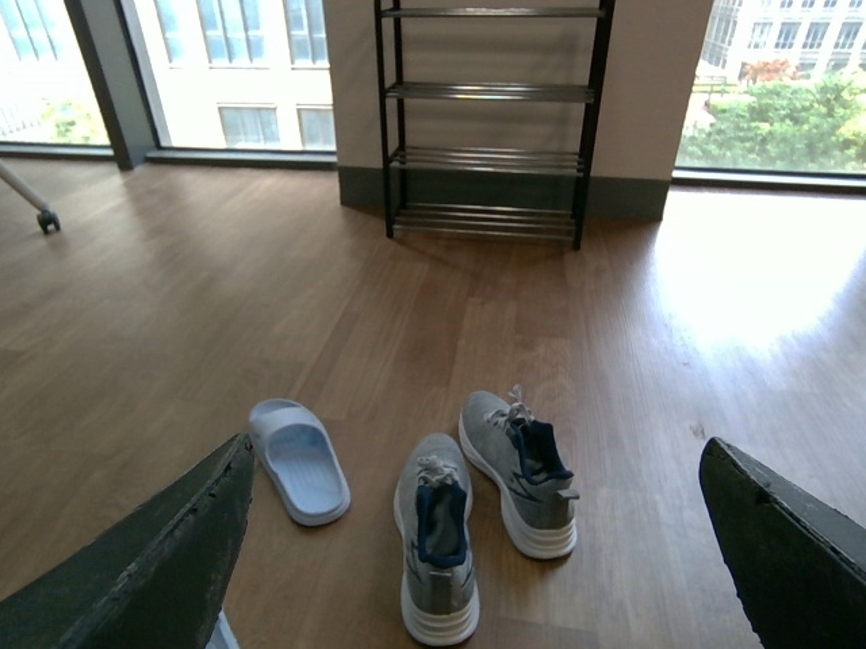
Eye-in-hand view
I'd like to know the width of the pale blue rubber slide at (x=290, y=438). 8.9 cm.
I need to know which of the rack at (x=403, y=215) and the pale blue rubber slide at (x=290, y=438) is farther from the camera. The rack.
